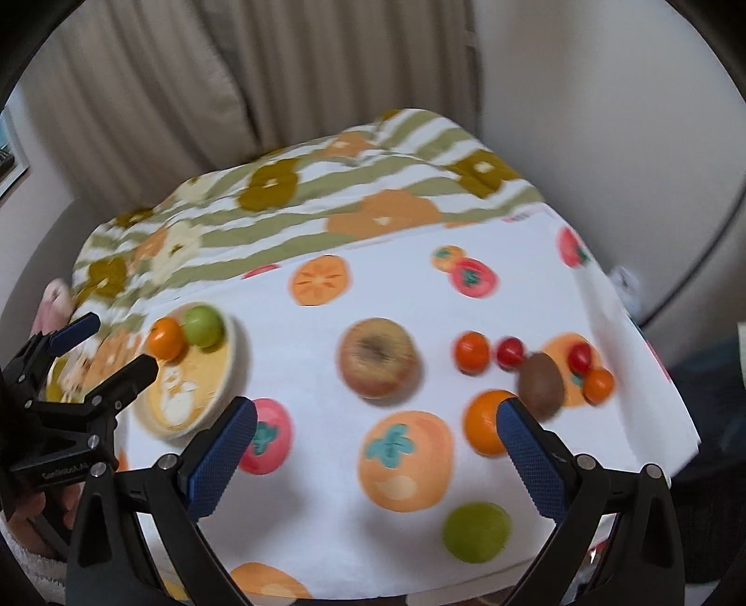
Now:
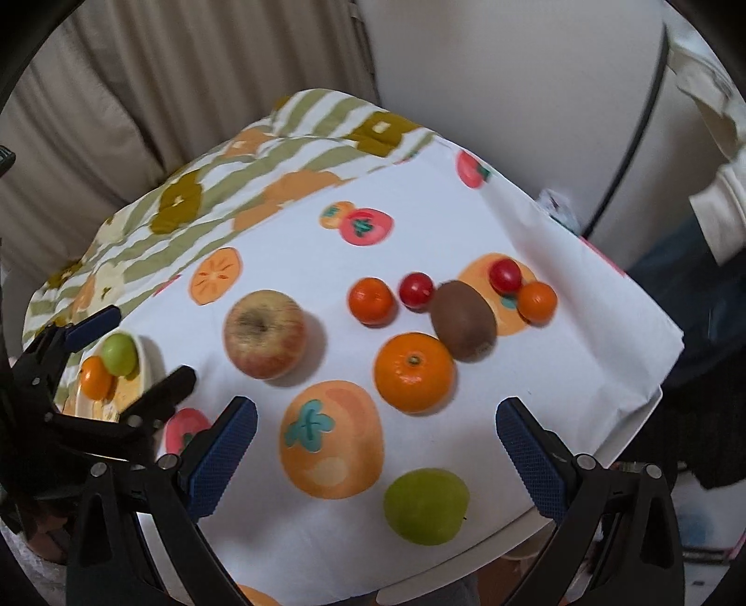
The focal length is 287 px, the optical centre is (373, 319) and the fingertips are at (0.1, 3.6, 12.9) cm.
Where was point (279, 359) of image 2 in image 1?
[389, 385]
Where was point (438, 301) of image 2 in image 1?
[527, 369]
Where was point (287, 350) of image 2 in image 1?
[399, 380]
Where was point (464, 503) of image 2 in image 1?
[506, 535]
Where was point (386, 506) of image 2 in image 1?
[445, 526]
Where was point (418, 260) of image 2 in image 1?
[514, 324]
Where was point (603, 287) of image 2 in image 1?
[652, 387]
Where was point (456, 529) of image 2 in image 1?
[494, 554]
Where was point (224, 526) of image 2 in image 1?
[285, 521]
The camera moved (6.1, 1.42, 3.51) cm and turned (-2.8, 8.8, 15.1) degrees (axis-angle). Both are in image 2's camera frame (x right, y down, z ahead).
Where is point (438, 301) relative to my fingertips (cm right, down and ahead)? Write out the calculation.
Same point in image 1: (527, 369)
Lens distortion: too large to triangulate
Estimated depth ≈ 22.1 cm
Right of the camera = (x - centre x) × depth / focal length = (438 - 373) × 22.1 / 287 = 5.0 cm
Down from the camera = (y - centre y) × depth / focal length = (301 - 319) × 22.1 / 287 = -1.4 cm
From the fingertips = (right, down, depth) - fingertips = (5.0, -1.4, 22.1) - (0.1, 3.6, 12.9) = (4.9, -5.0, 9.2) cm
If I closed now, would that point be between the fingertips? no
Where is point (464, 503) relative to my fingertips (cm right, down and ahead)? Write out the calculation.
Same point in image 1: (506, 535)
Lens distortion: too large to triangulate
Estimated depth ≈ 14.5 cm
Right of the camera ≈ 5.7 cm
Down from the camera ≈ 11.5 cm
From the fingertips = (right, down, depth) - fingertips = (5.7, 11.5, 14.5) - (0.1, 3.6, 12.9) = (5.6, 7.9, 1.6) cm
If I closed now, would that point be between the fingertips? no
